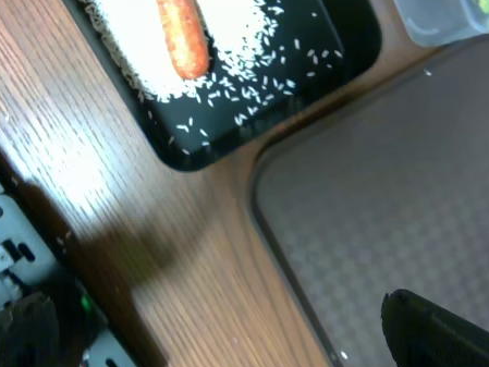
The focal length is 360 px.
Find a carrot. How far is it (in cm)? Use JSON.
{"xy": [180, 34], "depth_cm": 24.4}
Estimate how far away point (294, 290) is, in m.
0.314
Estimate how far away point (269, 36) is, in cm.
27.8
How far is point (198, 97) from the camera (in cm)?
27.7
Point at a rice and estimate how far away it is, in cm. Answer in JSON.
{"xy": [231, 38], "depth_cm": 27.3}
